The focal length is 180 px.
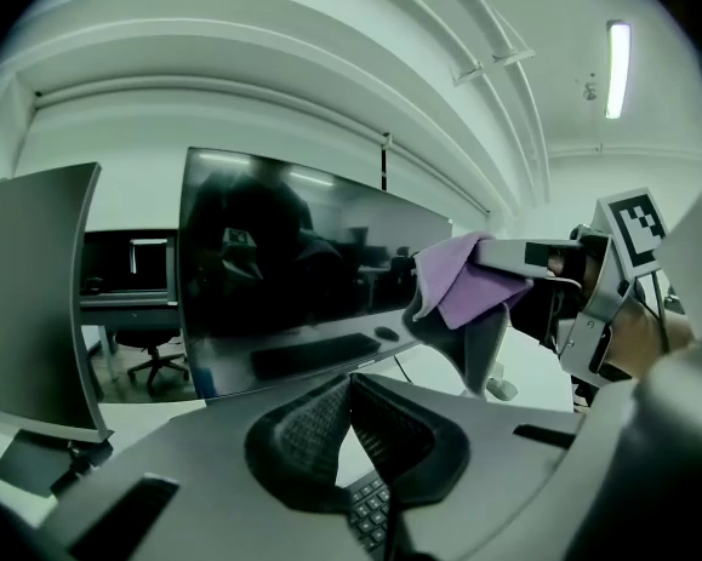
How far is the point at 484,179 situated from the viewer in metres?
1.257

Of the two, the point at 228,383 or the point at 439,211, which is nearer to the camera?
the point at 228,383

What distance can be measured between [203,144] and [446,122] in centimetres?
129.3

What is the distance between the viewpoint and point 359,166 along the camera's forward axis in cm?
81.7

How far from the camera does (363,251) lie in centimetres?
33.5

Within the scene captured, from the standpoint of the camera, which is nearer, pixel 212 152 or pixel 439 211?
pixel 212 152

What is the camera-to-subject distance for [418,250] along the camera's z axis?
43.4 cm

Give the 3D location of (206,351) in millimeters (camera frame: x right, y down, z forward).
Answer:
(-203, 100, 209)

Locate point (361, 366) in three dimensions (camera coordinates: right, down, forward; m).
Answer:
(0.024, 0.193, 0.386)

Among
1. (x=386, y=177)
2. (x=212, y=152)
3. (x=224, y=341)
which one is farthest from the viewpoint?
(x=386, y=177)

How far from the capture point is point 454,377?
1.618 ft

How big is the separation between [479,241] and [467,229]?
5.805 feet

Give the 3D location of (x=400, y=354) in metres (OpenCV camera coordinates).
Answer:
(0.189, 0.281, 0.653)

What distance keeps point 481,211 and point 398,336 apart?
218.9cm

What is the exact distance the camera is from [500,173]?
1278mm

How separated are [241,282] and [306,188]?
165 millimetres

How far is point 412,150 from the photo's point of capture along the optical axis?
987mm

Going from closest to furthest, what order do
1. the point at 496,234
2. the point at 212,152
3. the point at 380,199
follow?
the point at 212,152, the point at 380,199, the point at 496,234

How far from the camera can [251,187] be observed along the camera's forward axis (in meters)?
0.211

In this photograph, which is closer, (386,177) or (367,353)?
(367,353)

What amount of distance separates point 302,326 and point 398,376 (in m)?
0.385

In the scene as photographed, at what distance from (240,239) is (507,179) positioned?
2.319m

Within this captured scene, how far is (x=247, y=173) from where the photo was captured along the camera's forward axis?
204mm
